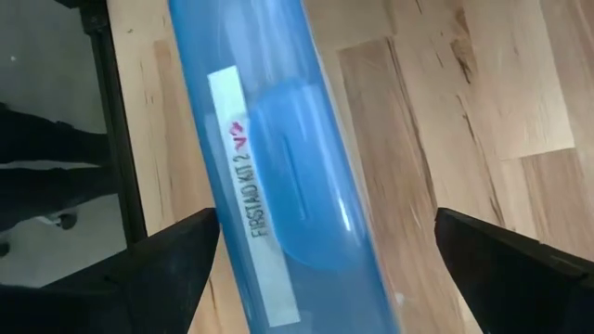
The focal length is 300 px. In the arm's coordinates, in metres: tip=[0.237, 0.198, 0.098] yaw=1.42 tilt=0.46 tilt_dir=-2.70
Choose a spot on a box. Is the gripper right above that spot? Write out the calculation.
Box: at (277, 139)
Spot straight below the gripper: (332, 219)
Offset right in the picture ≈ -0.010 m
Offset up in the picture ≈ 0.026 m
Picture right, in the arm's axes = (cos(yaw), sin(yaw)) = (cos(1.42), sin(1.42)) = (0.150, 0.989)
Picture up, in the arm's axes = (-sin(yaw), cos(yaw)) = (-0.989, 0.150)
Move = offset right × picture right + offset up × picture up = -0.010 × (0.150, 0.989) + 0.026 × (-0.989, 0.150) = (-0.027, -0.006) m
Target = tip + move = (0.237, 0.198) + (-0.027, -0.006) = (0.210, 0.192) m
Distance to move = √((-0.027)² + (-0.006)²) = 0.028 m
Lined up (within 0.02 m)? 0.028 ≥ 0.02, so no
